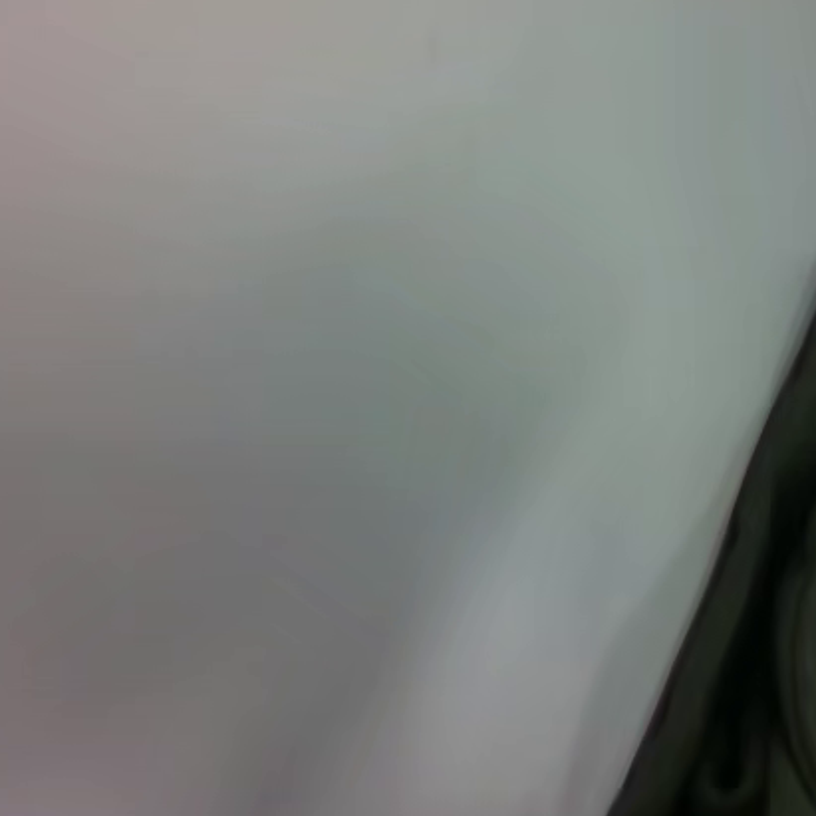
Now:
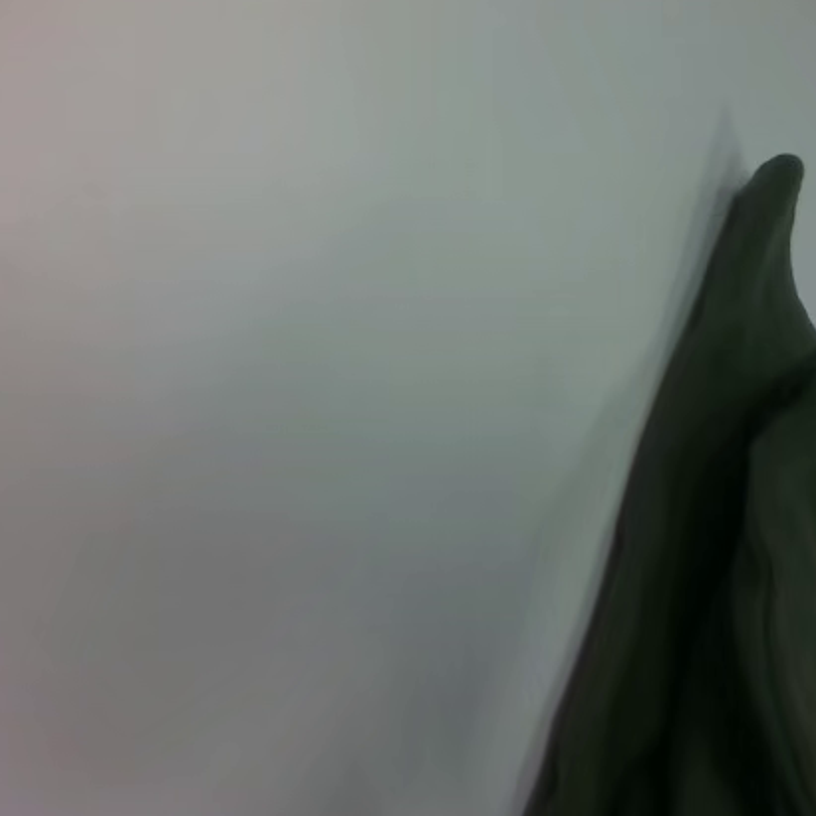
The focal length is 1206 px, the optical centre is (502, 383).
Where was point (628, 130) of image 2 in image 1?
[782, 200]
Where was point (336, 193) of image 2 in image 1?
[627, 200]
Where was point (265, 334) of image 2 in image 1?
[578, 295]
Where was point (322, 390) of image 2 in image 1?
[598, 348]
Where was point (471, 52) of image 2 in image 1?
[709, 112]
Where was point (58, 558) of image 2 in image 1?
[468, 419]
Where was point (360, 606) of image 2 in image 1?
[592, 520]
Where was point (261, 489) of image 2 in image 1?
[560, 410]
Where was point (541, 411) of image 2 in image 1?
[702, 410]
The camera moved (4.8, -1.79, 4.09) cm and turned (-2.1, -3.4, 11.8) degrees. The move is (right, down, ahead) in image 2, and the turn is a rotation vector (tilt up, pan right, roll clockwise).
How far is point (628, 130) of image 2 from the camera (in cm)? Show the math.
Same point in image 1: (782, 200)
Lens distortion: small
Corrected for the turn = (782, 200) rotated by (2.1, 3.4, -11.8) degrees = (811, 90)
Shift in x = 811 - 628 = 183 px
Pixels from centre = 811 - 502 = 309 px
Depth = (focal length · move right - pixels from centre · move ahead) / shift = (1206 · 4.8 - 309 · 4.09) / 183 = (5788.8 - 1263.81) / 183 = 4524.99 / 183 = 24.7 cm
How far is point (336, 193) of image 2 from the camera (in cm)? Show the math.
Same point in image 1: (627, 200)
Lens distortion: small
Corrected for the turn = (627, 200) rotated by (2.1, 3.4, -11.8) degrees = (655, 124)
Shift in x = 655 - 336 = 319 px
Pixels from centre = 655 - 502 = 153 px
Depth = (focal length · move right - pixels from centre · move ahead) / shift = (1206 · 4.8 - 153 · 4.09) / 319 = (5788.8 - 625.77) / 319 = 5163.03 / 319 = 16.2 cm
